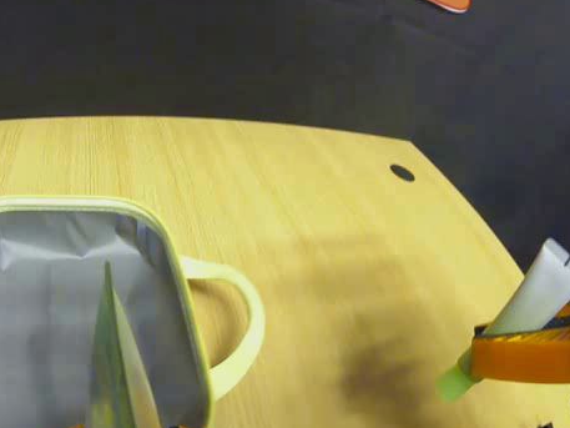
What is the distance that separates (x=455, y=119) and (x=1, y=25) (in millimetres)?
946

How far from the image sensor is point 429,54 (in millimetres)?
724

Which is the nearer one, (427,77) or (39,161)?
(39,161)

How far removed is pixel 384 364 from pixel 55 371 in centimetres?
36.0

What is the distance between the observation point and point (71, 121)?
60.3 centimetres

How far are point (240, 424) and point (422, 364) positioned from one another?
0.838ft

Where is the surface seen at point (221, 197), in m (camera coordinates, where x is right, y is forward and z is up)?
(-0.089, 0.559, 0.026)

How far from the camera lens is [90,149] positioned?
55.8cm

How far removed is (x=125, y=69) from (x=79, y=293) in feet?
1.37

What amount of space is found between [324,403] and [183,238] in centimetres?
27.3

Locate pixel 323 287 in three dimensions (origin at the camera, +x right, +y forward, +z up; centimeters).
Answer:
(5.1, 49.2, -10.0)

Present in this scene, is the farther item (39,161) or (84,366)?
(39,161)

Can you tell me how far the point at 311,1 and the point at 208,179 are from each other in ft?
1.23

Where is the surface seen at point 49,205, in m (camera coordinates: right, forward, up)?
(-0.242, 0.363, 0.016)

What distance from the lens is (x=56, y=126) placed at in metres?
0.58

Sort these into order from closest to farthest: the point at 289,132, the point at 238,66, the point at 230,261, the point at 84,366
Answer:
the point at 84,366
the point at 230,261
the point at 238,66
the point at 289,132

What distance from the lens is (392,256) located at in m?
0.59

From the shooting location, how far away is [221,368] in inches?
12.04

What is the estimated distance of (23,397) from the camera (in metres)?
0.25

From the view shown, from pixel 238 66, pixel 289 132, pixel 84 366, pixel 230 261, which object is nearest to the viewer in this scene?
pixel 84 366

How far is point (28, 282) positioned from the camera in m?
0.34

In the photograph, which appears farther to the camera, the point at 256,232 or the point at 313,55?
the point at 313,55

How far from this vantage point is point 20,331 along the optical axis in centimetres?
29.8
